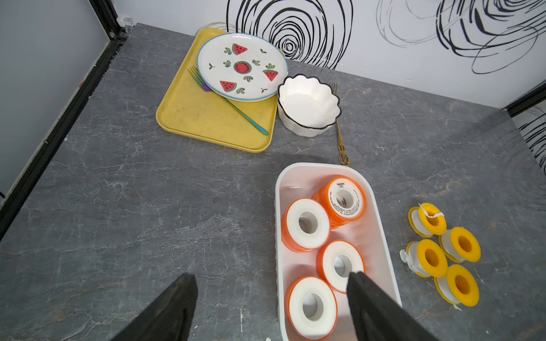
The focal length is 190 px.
<question>With x increasing toward the image's left edge, which of the yellow spool at (457, 282) or the labelled orange spool at (342, 198) has the smaller x?</question>
<answer>The yellow spool.</answer>
<question>Nudge the labelled orange spool at (342, 198) a little rightward in the picture: are the yellow spool at (457, 282) and the labelled orange spool at (342, 198) then further apart or closer together?</question>
<answer>Closer together.</answer>
<question>If the gripper were lined up over the teal fork at (192, 70) but meant to reach the gold fork at (344, 159), which way should it shift in the image, left or right?</question>
<answer>Right.</answer>
